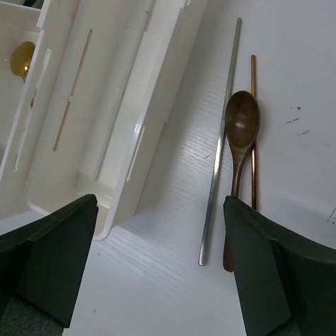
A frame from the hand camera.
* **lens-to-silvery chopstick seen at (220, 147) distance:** 256 mm
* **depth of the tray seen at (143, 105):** 220 mm
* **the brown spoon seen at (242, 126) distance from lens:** 235 mm
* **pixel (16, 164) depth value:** 238 mm
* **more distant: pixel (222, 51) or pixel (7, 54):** pixel (7, 54)
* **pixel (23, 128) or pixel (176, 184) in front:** pixel (23, 128)
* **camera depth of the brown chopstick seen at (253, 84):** 247 mm
